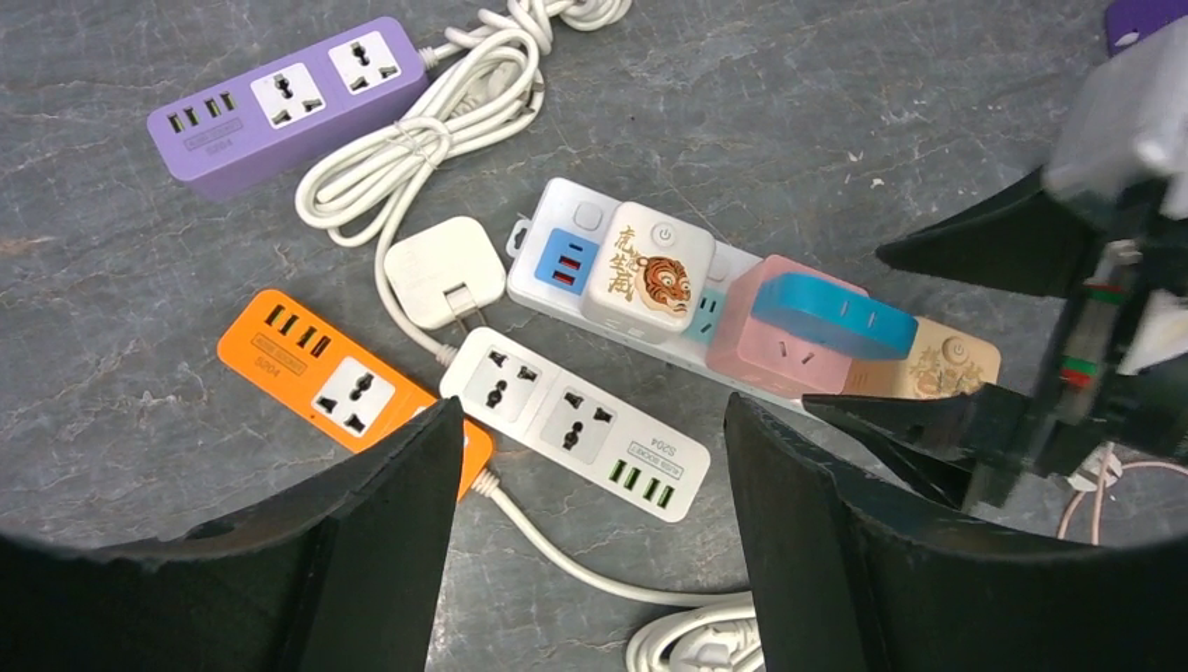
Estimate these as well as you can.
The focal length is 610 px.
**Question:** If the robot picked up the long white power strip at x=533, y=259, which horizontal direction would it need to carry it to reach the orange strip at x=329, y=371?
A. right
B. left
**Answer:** B

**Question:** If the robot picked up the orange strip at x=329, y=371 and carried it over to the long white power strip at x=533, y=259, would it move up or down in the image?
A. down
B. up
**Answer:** B

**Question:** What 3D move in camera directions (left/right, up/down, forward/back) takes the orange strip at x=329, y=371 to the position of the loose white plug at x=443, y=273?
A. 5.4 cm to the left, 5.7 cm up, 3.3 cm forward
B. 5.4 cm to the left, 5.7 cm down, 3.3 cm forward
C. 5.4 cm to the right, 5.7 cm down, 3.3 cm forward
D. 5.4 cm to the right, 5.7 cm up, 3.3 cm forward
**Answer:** D

